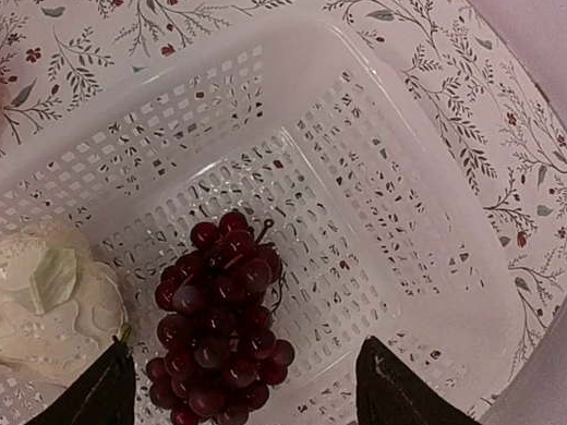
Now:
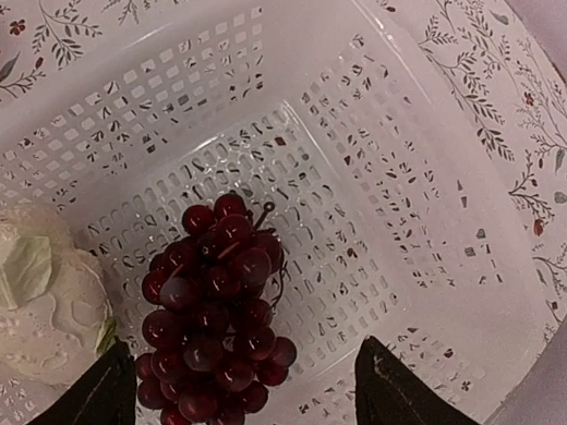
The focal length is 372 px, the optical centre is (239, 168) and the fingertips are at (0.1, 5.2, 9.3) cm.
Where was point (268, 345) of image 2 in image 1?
[269, 346]
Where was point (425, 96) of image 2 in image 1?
[407, 125]
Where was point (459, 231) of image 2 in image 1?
[442, 244]
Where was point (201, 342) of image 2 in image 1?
[209, 343]
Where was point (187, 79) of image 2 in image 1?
[195, 109]
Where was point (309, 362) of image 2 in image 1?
[306, 365]
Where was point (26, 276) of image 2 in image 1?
[53, 284]
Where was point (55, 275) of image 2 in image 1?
[78, 283]
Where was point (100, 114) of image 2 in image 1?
[119, 141]
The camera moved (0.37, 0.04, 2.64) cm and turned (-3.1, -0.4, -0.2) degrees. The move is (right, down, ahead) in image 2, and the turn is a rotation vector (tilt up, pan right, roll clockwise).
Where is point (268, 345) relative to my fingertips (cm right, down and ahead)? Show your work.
Same point in image 1: (269, 346)
Lens distortion: noticeable, but triangulation still works here
Without the rotation = (269, 346) rotated by (3.1, 0.4, 0.2) degrees = (270, 322)
Shift in y = 322 - 345 = -23 px
Pixels from centre = 322 - 168 = 154 px
Depth = (focal length · move down - pixels from centre · move ahead) / shift = (372 · 0.04 - 154 · 2.64) / (-23) = (14.88 - 406.56) / (-23) = -391.68 / (-23) = 17.0 cm
Right of the camera ≈ 1.4 cm
Down from the camera ≈ 8.8 cm
From the fingertips = (right, down, depth) - fingertips = (1.4, 8.8, 17.0) - (0.1, 5.2, 9.3) = (1.3, 3.6, 7.7) cm
Between the fingers? no
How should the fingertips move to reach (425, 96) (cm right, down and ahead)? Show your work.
Same point in image 1: (407, 125)
Lens distortion: too large to triangulate
Depth by eye ≈ 16.4 cm
Right of the camera ≈ 9.1 cm
Down from the camera ≈ -3.5 cm
From the fingertips = (right, down, depth) - fingertips = (9.1, -3.5, 16.4) - (0.1, 5.2, 9.3) = (9.0, -8.7, 7.1) cm
Between the fingers? no
